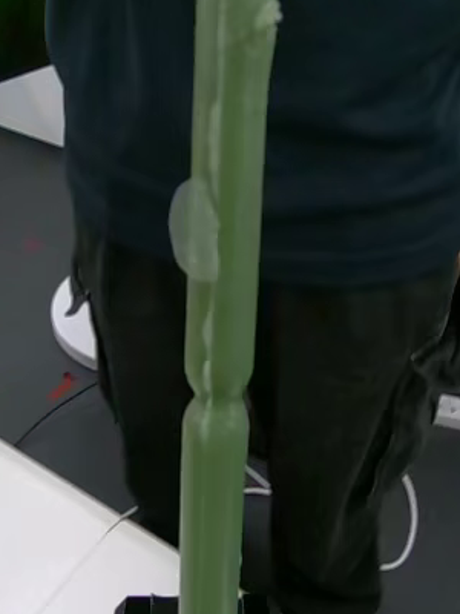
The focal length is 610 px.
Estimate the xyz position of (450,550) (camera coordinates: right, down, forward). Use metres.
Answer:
(0.442, 0.490, 1.236)

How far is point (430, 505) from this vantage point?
131.4cm

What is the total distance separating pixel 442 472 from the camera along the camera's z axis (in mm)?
1388

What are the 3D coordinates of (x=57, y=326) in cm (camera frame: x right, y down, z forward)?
(-46.8, 5.2, 160.8)

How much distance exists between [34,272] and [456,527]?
1.354 metres

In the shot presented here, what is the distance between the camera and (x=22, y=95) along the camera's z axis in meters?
2.487

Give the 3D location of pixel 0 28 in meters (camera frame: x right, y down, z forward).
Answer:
(-0.361, -0.439, 0.925)

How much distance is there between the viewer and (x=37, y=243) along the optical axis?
6.503 ft

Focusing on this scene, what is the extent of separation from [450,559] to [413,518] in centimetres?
10.3

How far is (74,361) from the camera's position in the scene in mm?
1572

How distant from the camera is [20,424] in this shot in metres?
1.397

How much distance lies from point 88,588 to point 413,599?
957 millimetres

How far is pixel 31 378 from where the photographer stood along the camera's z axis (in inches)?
59.53

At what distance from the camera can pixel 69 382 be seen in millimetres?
1510

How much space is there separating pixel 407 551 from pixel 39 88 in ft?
7.038

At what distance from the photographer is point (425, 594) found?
3.791 feet

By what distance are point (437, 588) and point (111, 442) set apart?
0.739 meters
